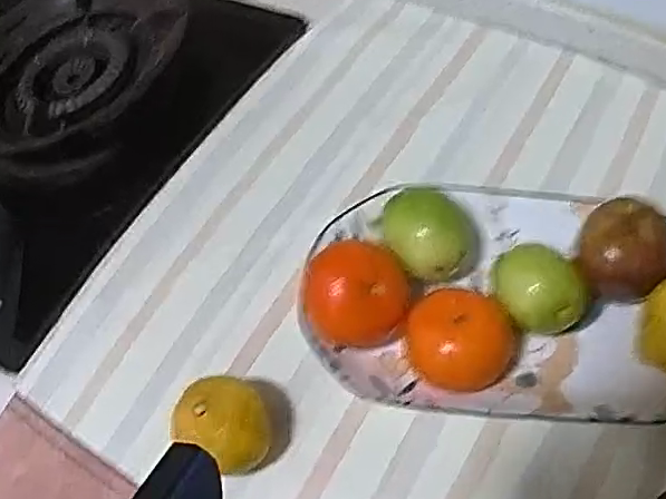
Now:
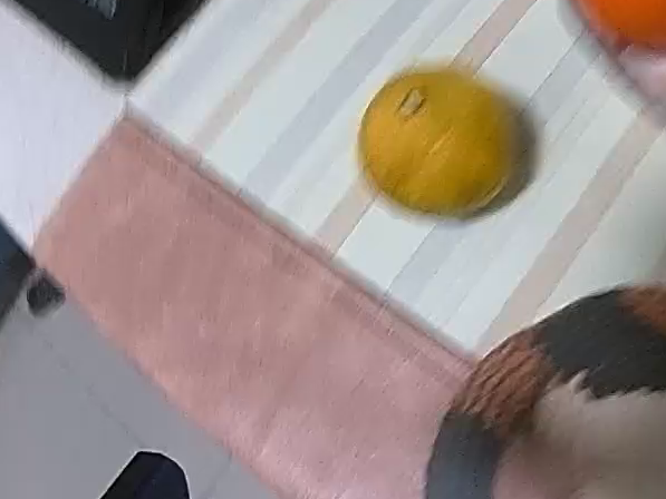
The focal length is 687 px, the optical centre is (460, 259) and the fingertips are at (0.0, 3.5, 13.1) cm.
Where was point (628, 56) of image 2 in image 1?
[343, 356]
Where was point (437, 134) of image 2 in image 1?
[218, 425]
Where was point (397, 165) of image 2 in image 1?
[196, 446]
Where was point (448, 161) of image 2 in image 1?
[227, 442]
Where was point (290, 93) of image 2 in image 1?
[129, 385]
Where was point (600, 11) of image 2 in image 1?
[321, 328]
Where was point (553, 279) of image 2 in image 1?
out of view
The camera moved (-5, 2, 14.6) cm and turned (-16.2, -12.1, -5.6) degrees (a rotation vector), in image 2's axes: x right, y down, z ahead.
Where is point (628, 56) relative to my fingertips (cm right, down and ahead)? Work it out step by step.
Match in image 1: (343, 356)
Lens distortion: too large to triangulate
Depth by eye ≈ 27.2 cm
Right of the camera ≈ 7.0 cm
Down from the camera ≈ -8.5 cm
From the fingertips = (right, down, depth) - fingertips = (7.0, -8.5, 27.2) - (0.0, 3.5, 13.1) = (7.0, -12.0, 14.1) cm
Between the fingers? no
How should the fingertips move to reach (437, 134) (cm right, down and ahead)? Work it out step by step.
Match in image 1: (218, 425)
Lens distortion: too large to triangulate
Depth by eye ≈ 23.6 cm
Right of the camera = (x - centre x) * depth / focal length = (437 - 460) * 23.6 / 687 = -0.8 cm
Down from the camera = (y - centre y) * depth / focal length = (134 - 259) * 23.6 / 687 = -4.3 cm
From the fingertips = (right, down, depth) - fingertips = (-0.8, -4.3, 23.6) - (0.0, 3.5, 13.1) = (-0.8, -7.8, 10.5) cm
Between the fingers? no
